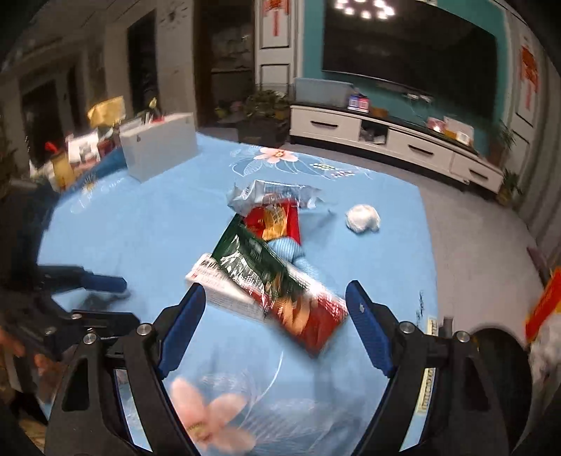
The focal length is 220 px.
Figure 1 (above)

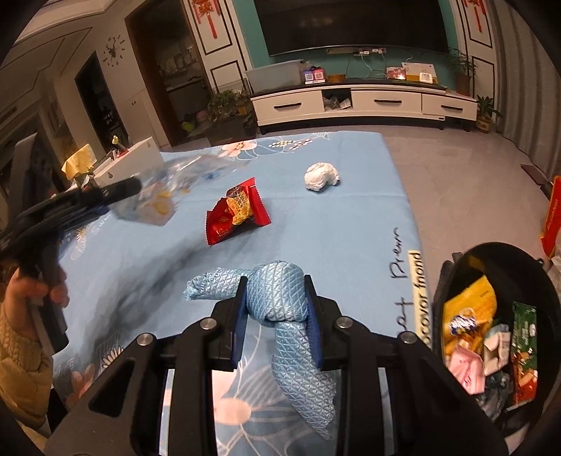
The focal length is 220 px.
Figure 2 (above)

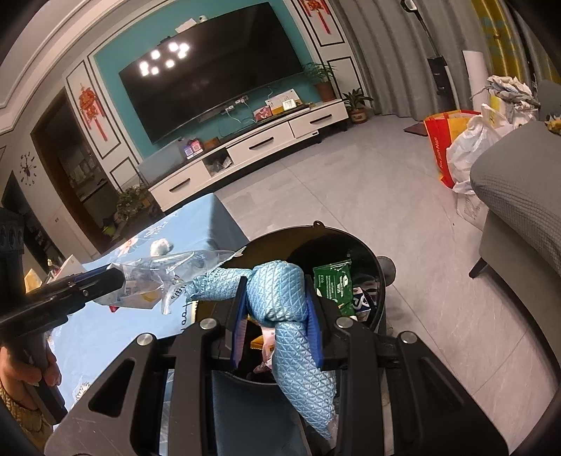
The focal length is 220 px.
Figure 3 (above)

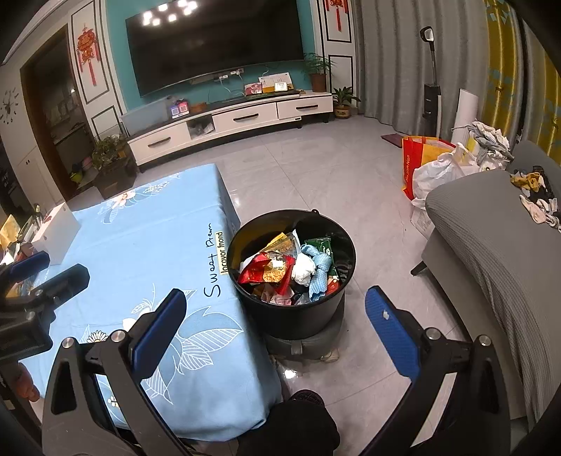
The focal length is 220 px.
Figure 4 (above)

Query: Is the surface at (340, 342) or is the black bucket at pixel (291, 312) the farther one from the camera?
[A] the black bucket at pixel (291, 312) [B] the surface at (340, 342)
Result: B
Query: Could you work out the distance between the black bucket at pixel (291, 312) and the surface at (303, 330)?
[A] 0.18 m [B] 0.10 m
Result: B
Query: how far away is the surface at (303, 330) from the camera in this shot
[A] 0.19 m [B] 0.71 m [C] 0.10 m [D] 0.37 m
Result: D
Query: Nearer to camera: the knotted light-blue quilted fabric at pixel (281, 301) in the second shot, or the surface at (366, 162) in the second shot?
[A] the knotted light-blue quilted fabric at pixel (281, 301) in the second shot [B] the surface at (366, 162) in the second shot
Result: A
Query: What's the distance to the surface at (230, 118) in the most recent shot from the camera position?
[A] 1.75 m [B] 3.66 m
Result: A
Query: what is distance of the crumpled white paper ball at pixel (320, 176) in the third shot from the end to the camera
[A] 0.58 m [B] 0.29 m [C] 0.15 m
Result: B
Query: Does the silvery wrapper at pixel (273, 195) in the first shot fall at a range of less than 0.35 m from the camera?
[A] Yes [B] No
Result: A
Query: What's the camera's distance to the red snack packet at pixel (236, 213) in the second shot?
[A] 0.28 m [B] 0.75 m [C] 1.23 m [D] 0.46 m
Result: A
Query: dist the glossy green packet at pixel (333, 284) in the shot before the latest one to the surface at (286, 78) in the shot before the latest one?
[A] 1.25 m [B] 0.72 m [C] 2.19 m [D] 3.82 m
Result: C
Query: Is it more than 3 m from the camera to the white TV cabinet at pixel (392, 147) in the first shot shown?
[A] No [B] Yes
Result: A
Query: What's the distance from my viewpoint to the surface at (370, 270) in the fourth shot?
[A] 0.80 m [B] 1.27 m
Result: A
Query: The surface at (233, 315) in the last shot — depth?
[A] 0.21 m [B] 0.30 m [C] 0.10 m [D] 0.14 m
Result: B
